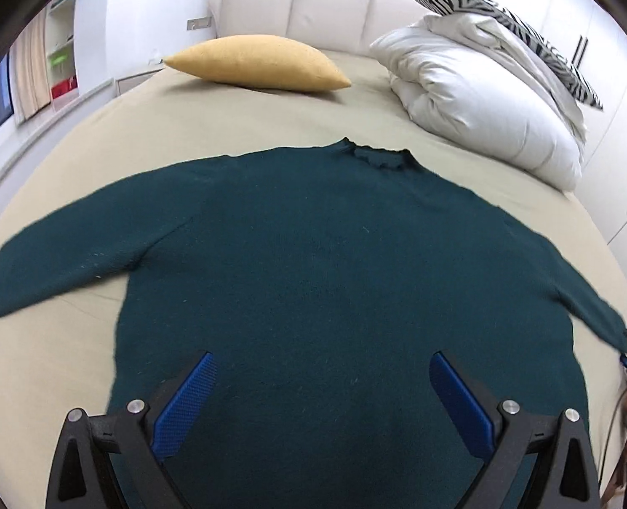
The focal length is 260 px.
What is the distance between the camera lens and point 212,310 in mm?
153

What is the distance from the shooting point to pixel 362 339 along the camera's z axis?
160 mm

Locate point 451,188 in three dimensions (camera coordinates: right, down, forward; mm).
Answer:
(186, -93, 311)

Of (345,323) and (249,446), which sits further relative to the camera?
(345,323)

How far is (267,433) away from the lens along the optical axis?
11.2 centimetres

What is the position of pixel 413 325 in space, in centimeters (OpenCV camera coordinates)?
(7.2, 5.0, 17.1)

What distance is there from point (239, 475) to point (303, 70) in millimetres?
607

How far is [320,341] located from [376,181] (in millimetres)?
193

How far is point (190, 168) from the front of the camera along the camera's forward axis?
0.25m

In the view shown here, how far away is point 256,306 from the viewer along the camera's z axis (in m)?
0.16

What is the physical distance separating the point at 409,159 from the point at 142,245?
1.078 feet

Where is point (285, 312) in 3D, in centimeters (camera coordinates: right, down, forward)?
(-1.8, 3.7, 16.2)

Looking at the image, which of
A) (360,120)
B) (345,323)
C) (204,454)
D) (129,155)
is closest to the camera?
(204,454)

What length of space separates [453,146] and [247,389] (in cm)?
54.0

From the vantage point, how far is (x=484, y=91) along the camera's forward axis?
1.138ft

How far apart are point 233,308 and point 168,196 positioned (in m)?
0.14

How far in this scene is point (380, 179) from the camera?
0.929 feet

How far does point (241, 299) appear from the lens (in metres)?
0.16

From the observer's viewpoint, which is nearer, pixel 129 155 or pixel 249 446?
pixel 249 446

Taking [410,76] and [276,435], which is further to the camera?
[410,76]

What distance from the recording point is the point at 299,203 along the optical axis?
0.23 meters

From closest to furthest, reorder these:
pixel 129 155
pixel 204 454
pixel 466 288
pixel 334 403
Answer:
1. pixel 204 454
2. pixel 334 403
3. pixel 466 288
4. pixel 129 155

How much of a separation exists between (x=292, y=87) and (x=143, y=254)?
0.48 meters
